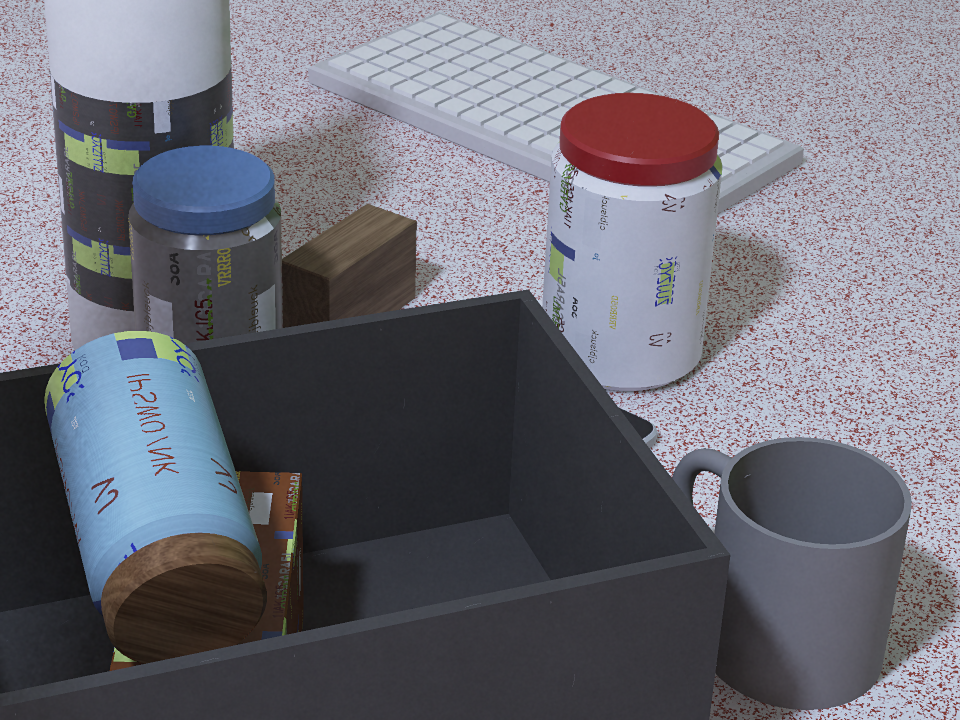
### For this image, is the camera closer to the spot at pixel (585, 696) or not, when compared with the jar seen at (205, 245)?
yes

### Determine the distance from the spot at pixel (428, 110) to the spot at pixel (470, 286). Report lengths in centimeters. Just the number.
19.7

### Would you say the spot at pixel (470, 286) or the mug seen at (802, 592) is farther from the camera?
spot at pixel (470, 286)

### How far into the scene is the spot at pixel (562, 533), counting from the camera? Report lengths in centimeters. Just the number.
90.4

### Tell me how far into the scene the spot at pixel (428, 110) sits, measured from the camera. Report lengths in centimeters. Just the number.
130.9

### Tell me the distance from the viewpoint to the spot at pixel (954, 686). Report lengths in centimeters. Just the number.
88.3

